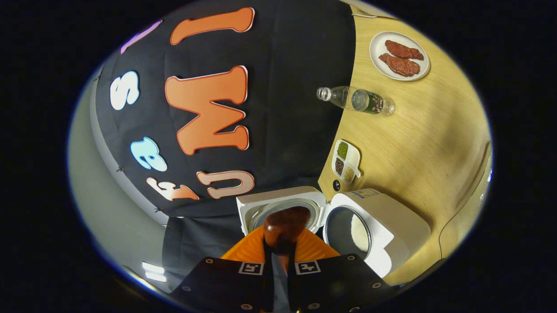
Query: Which of the white rice cooker at pixel [383, 227] and the point at [322, 57] is at the front, depth-wise?
Result: It's the white rice cooker at pixel [383, 227].
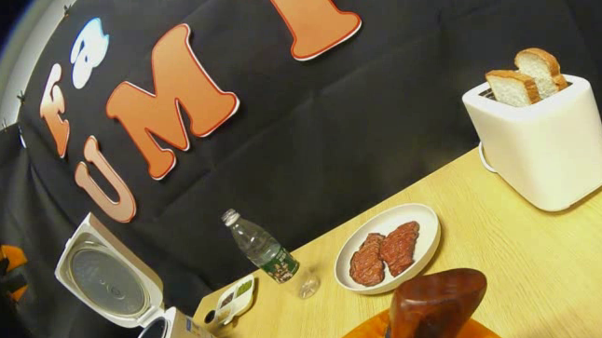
Query: Which of the point at [486, 116] and the point at [570, 285] is at the front, depth-wise?
Result: It's the point at [570, 285].
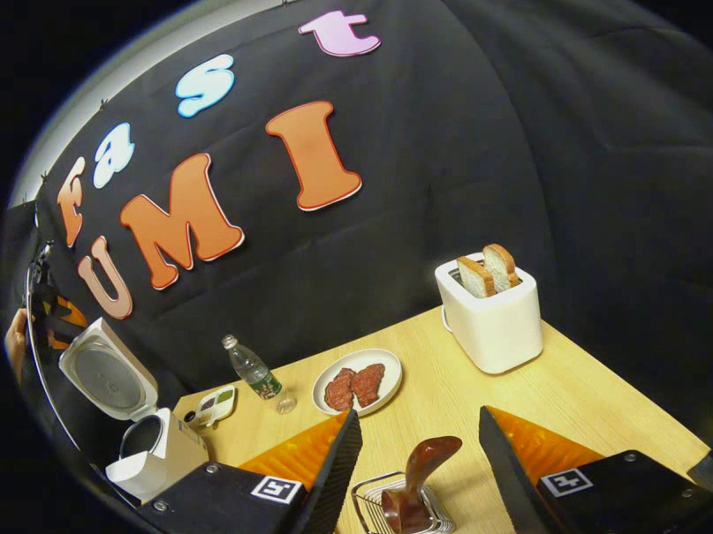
Query: Which of the white toaster at pixel [494, 322] and the divided dish at pixel [215, 406] is at the front, depth-wise?
Result: It's the white toaster.
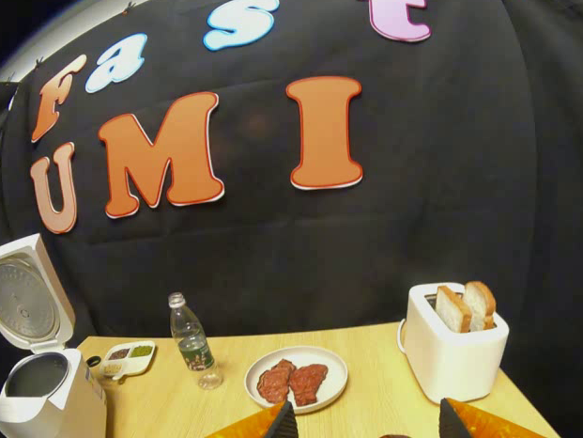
Query: Which of the plastic bottle at pixel [192, 340] and the small divided dish at pixel [129, 359] is at the front, depth-wise?
Result: It's the plastic bottle.
